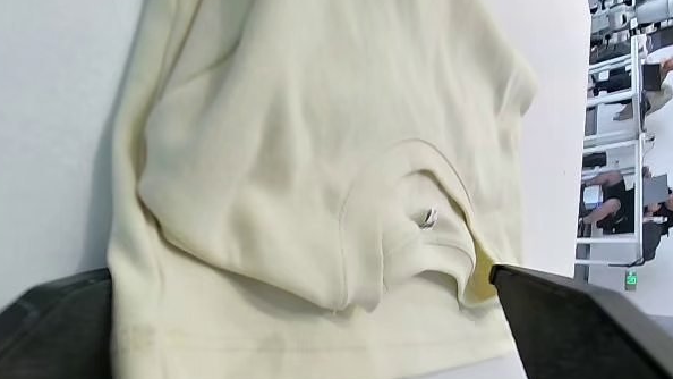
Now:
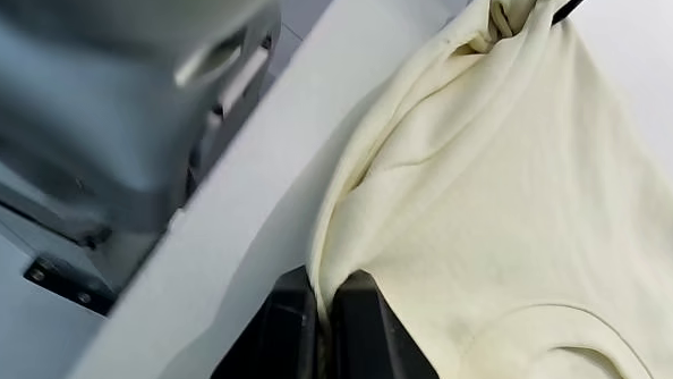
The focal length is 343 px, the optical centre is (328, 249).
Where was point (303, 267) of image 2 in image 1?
moved
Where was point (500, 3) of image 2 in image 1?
out of view
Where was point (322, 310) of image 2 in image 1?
moved
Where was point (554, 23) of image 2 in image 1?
out of view
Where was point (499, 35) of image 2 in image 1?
out of view
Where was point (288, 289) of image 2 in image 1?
on the gripper
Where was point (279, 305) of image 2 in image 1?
on the gripper
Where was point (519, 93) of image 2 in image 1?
out of view
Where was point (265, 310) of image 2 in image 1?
on the gripper
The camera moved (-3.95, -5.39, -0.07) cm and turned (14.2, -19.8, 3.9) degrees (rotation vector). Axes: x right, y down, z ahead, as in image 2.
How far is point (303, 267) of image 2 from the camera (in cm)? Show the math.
In image 1: it moved, so can't triangulate
Estimated depth ≈ 9.0 cm
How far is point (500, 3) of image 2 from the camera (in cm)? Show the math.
In image 1: out of view, so can't triangulate
Estimated depth ≈ 14.7 cm
